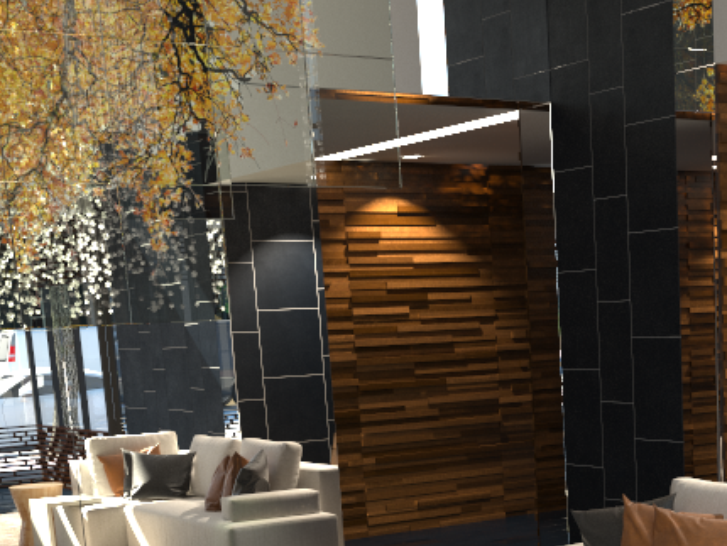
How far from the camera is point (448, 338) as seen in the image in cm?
1174

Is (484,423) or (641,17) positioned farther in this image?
(484,423)

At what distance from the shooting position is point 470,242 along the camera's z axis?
11.9 m

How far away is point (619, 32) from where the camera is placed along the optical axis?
26.8 feet

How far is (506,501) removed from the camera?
1195 centimetres

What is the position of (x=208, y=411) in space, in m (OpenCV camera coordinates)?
(-0.78, 0.70, 7.57)

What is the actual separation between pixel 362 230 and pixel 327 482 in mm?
3851

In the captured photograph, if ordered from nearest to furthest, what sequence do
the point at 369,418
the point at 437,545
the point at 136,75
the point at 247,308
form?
the point at 136,75
the point at 247,308
the point at 437,545
the point at 369,418

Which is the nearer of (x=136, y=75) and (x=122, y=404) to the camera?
(x=136, y=75)

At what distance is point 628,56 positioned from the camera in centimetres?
812

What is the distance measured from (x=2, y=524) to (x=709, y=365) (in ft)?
11.8

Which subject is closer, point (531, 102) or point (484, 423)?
point (531, 102)

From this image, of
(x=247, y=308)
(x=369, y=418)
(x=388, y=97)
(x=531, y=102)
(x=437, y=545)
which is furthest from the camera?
(x=369, y=418)

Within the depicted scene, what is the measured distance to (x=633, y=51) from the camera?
26.5 ft

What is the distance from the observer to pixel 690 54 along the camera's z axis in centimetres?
769

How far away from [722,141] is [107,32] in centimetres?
299

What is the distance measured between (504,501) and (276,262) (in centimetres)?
479

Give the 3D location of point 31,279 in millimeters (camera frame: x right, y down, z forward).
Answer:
(-1318, 55, 6249)

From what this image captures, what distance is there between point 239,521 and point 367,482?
379 cm

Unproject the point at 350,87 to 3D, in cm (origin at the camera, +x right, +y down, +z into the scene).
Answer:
(-4, -80, 702)

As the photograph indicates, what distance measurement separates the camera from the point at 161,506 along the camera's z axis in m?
7.41

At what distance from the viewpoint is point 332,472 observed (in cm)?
789

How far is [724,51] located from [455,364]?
15.7 feet
